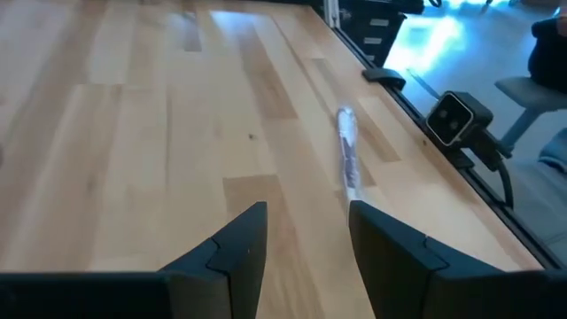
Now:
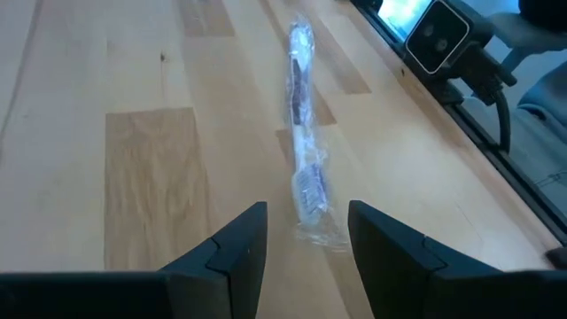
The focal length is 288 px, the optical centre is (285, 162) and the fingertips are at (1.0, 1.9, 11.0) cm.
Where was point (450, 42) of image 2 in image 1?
[460, 123]
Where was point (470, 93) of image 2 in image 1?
[479, 160]
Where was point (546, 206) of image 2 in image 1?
[546, 254]
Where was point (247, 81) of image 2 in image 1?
[310, 154]
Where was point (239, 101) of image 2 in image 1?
[307, 169]
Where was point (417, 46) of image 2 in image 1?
[435, 124]
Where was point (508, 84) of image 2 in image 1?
[506, 157]
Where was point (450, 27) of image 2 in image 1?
[459, 112]
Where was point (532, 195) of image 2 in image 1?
[535, 245]
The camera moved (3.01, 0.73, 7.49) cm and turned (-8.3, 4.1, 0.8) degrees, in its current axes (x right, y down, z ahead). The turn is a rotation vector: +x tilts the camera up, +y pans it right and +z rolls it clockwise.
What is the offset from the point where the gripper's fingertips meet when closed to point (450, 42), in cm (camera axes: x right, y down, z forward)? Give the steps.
Same point in image 1: (460, 123)
Lens distortion: small
Corrected for the turn = (460, 123) rotated by (8.3, -4.1, -0.8) degrees = (437, 80)
Shift in y = 80 - 42 = 38 px
Pixels from centre = 80 - 162 = -82 px
Depth = (focal length * move down - pixels from centre * move ahead) / shift = (288 * 0.73 - (-82) * 7.49) / 38 = (210.24 - (-614.18)) / 38 = 824.42 / 38 = 21.7 cm
Right of the camera ~ 12.6 cm
Down from the camera ~ -9.2 cm
Offset = (right, down, depth) - fingertips = (12.6, -9.2, 21.7) - (1.0, 1.9, 11.0) = (11.6, -11.1, 10.7) cm
Between the fingers? no
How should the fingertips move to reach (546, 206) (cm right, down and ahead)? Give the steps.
Same point in image 1: (546, 254)
Lens distortion: small
Corrected for the turn = (546, 254) rotated by (8.3, -4.1, -0.8) degrees = (504, 203)
Shift in x = 504 - 546 = -42 px
Pixels from centre = 504 - 285 = 219 px
Depth = (focal length * move right - pixels from centre * move ahead) / shift = (288 * 3.01 - 219 * 7.49) / (-42) = (866.88 - 1640.31) / (-42) = -773.43 / (-42) = 18.4 cm
Right of the camera ~ 16.9 cm
Down from the camera ~ 2.9 cm
Offset = (right, down, depth) - fingertips = (16.9, 2.9, 18.4) - (1.0, 1.9, 11.0) = (15.9, 1.0, 7.4) cm
Between the fingers? no
